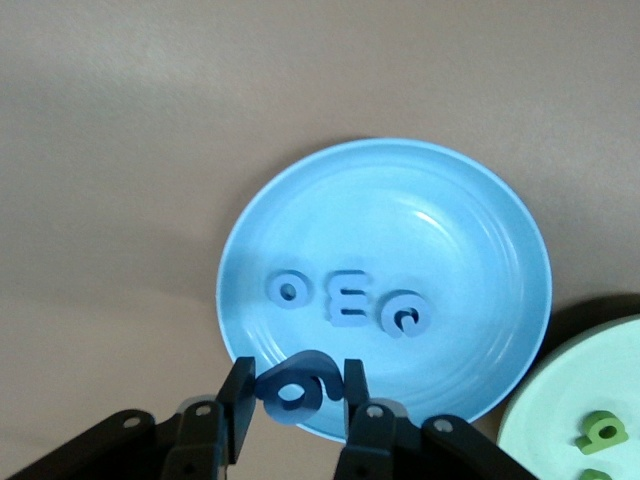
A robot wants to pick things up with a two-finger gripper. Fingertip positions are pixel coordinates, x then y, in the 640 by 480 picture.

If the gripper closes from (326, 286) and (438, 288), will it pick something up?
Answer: No

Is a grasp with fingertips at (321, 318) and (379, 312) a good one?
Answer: Yes

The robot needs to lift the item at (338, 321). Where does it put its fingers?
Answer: [[310, 317], [390, 310]]

